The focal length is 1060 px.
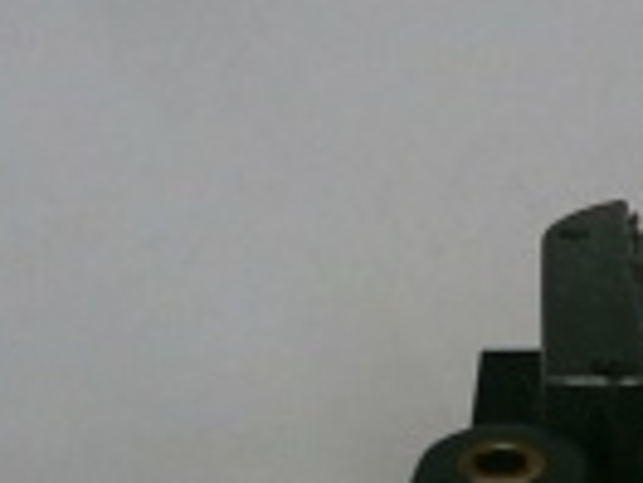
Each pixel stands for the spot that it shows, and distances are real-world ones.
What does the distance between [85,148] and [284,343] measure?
5.9 centimetres

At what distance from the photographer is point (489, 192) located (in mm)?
183

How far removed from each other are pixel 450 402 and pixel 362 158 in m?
0.052

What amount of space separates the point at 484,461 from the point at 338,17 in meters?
0.156

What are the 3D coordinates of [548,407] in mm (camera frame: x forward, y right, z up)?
(76, 17, -12)

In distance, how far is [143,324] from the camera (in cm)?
18.0

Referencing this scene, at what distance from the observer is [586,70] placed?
19.6 cm

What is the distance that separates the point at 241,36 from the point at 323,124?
3.1 cm

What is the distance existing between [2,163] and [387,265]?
0.246ft

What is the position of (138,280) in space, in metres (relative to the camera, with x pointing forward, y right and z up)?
(0.186, -0.029, -0.006)

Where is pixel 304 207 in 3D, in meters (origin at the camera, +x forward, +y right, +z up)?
(0.189, -0.002, 0.006)

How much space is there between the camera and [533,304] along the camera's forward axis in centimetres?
16.8

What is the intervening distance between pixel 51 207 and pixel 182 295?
0.107ft

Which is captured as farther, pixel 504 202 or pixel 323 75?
pixel 323 75

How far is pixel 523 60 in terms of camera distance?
20.0 cm

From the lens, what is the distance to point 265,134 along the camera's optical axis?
201mm

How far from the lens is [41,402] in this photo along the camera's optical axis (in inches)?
6.90

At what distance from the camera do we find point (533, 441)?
0.072 meters

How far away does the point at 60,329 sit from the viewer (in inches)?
7.20
